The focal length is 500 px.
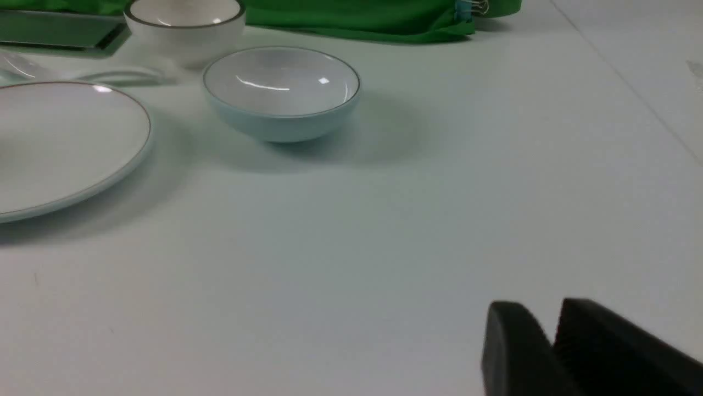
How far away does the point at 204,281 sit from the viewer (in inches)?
11.38

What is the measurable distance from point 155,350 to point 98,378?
0.027 metres

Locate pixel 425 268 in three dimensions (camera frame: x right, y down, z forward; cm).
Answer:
(4.7, 4.2, 31.5)

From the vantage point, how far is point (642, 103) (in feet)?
1.739

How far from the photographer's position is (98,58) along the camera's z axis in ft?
1.626

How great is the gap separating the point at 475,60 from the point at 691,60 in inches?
12.20

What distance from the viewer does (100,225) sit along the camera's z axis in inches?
12.29

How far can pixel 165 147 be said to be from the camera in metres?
0.381

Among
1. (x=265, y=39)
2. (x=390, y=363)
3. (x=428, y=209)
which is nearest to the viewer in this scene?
(x=390, y=363)

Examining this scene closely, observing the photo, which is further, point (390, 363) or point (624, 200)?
point (624, 200)

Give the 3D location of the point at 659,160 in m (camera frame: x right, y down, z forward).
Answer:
(0.273, -0.037, 0.444)

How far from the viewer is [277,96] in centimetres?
45.6

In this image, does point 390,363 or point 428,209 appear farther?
point 428,209

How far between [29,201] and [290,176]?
0.554ft

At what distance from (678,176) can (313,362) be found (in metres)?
0.360

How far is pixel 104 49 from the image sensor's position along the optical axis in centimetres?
50.7

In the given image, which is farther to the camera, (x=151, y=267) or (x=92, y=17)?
(x=92, y=17)

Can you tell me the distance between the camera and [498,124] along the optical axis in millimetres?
462

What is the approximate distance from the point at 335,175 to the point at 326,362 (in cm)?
15.7

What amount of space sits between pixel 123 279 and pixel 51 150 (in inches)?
5.56

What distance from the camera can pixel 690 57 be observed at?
2.127 feet

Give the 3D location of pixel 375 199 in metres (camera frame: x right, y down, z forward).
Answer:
(0.018, -0.002, 0.361)

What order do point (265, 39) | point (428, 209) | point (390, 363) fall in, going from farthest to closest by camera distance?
point (265, 39)
point (428, 209)
point (390, 363)
